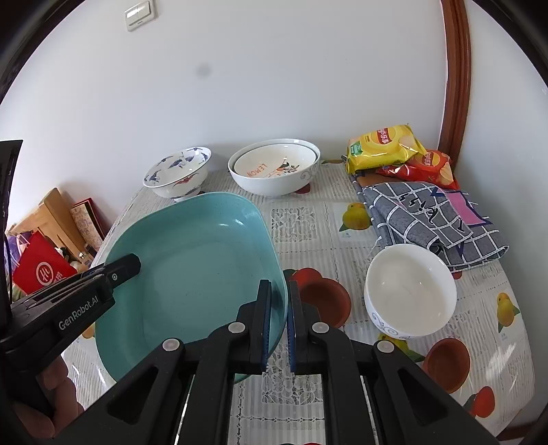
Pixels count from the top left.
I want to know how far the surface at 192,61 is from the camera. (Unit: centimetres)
35.0 centimetres

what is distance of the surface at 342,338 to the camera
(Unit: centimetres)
6.9 centimetres

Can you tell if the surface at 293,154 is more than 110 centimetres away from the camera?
no

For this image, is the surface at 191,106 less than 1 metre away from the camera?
yes

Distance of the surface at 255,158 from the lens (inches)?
19.2 inches

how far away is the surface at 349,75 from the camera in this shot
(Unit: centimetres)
38.5 centimetres

